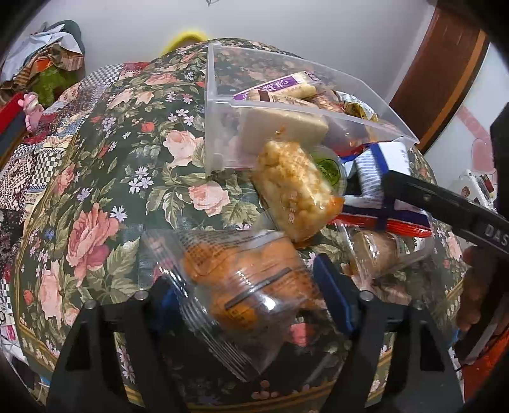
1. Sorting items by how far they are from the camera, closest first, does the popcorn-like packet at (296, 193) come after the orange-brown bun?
yes
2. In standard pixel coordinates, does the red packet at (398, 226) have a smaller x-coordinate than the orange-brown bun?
no
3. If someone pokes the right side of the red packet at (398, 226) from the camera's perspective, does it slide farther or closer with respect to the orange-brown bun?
closer
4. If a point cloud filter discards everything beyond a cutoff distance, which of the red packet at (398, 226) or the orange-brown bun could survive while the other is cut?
the orange-brown bun
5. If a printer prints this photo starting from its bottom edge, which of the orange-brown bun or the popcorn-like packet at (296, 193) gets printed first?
the orange-brown bun
